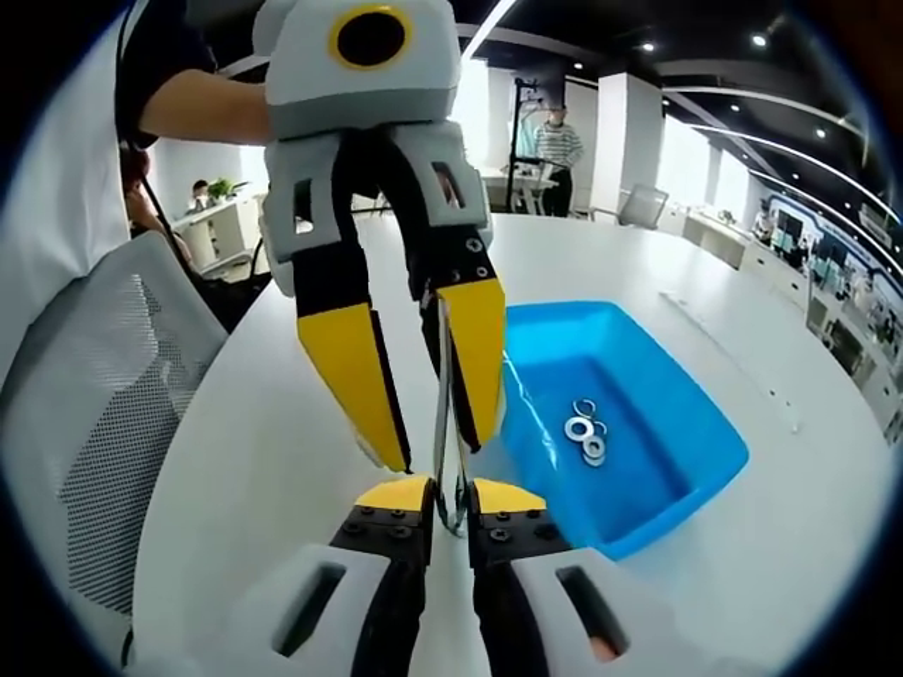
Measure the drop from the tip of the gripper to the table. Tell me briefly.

I'd estimate 2.9 cm.

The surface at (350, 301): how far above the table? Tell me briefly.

It's 11.6 cm up.

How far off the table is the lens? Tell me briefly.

The camera is at 15.3 cm.

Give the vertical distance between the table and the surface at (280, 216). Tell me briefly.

Its height is 13.8 cm.

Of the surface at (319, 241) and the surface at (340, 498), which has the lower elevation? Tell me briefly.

It's the surface at (340, 498).

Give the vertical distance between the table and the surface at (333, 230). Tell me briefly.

It's 13.1 cm up.

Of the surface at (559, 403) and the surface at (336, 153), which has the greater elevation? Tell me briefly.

The surface at (336, 153) is higher.

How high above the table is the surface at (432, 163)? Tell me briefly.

Its height is 14.9 cm.

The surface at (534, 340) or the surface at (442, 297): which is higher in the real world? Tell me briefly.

The surface at (442, 297) is higher.

